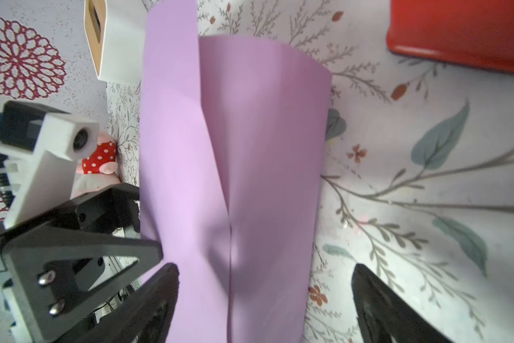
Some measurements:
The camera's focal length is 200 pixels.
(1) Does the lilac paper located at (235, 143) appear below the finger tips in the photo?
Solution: no
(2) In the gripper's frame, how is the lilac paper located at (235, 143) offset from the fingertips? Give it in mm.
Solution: left 14 / up 57 / forward 19
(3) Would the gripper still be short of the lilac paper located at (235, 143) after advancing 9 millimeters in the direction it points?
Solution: yes
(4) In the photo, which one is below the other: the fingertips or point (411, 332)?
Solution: point (411, 332)
